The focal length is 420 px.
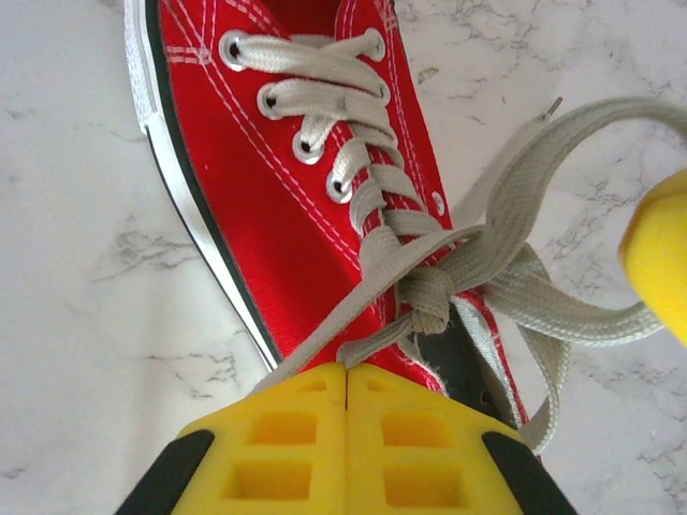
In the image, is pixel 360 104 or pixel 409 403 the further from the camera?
pixel 360 104

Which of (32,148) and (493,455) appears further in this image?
(32,148)

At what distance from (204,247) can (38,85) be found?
69mm

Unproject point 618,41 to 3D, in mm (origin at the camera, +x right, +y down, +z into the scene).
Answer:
(178, -138, 268)

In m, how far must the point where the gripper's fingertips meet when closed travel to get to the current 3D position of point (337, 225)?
0.05

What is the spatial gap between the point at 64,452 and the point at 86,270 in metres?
0.05

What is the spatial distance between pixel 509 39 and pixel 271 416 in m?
0.23

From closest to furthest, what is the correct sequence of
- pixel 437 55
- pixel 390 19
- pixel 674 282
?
pixel 674 282, pixel 390 19, pixel 437 55

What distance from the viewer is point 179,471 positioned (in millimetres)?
56

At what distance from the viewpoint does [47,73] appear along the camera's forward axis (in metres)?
0.13

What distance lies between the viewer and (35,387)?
4.61 inches

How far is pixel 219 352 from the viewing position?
140 millimetres

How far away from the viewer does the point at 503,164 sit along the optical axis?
209 millimetres

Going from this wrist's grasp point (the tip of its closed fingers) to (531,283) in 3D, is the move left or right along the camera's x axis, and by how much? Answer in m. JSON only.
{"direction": "right", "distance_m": 0.038}

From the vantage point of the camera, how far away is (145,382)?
129mm

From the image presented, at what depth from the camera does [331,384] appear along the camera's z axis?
0.08 metres

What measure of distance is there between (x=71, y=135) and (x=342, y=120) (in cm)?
8.4

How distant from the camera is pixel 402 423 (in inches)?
2.85

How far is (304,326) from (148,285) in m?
0.05

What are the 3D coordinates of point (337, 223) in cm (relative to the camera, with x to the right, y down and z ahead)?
(-0.1, -0.9, 12.0)

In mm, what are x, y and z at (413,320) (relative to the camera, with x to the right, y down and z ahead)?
(16, 14, 92)

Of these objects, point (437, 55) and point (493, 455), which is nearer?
point (493, 455)

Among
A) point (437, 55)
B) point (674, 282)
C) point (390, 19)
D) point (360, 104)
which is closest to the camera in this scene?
point (674, 282)

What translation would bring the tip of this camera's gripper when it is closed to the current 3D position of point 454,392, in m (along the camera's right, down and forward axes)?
(0.029, 0.006, 0.015)

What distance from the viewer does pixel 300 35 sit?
12.0cm

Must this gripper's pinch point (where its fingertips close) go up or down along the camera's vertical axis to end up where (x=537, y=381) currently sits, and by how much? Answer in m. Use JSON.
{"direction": "down", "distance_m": 0.032}

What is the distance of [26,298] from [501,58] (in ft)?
0.75
